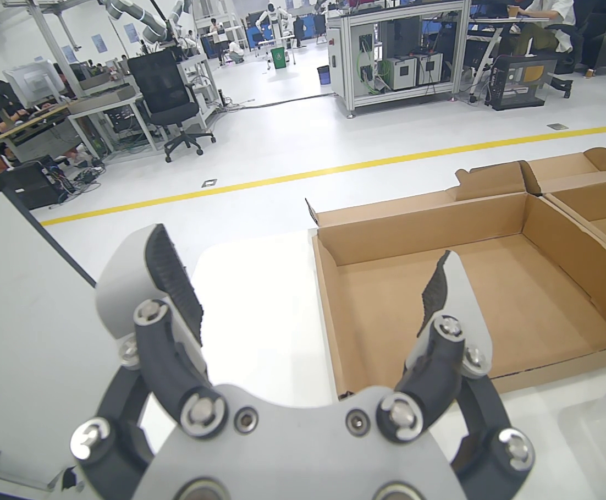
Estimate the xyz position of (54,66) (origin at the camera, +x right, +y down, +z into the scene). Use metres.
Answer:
(-3.422, -2.515, 3.191)

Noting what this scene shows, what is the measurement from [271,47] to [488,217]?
22.307 ft

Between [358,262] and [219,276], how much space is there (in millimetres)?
231

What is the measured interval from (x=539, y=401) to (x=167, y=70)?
3.551 meters

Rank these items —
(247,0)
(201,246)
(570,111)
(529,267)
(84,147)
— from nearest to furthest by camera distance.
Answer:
(529,267) < (201,246) < (570,111) < (84,147) < (247,0)

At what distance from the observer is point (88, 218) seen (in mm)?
2216

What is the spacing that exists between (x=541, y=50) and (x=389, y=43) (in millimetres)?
1519

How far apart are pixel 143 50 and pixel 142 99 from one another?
28.41 inches

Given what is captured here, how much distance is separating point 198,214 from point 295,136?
1.403 metres

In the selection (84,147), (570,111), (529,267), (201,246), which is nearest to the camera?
(529,267)

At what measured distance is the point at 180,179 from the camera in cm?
247.0

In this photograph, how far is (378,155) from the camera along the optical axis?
2.142 metres

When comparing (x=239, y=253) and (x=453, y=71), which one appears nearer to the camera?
(x=239, y=253)

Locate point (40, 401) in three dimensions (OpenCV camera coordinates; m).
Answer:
(-0.382, 0.222, 0.355)

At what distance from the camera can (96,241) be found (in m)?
1.935

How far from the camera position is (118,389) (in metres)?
0.074

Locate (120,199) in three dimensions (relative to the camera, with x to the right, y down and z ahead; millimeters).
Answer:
(-1718, -468, 2387)

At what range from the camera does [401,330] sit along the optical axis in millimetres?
314

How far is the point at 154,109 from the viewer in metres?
2.725

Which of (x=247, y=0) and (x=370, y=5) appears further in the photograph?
(x=247, y=0)

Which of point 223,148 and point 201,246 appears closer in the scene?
point 201,246

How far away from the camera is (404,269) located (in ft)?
1.251

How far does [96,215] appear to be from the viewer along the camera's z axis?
88.08 inches
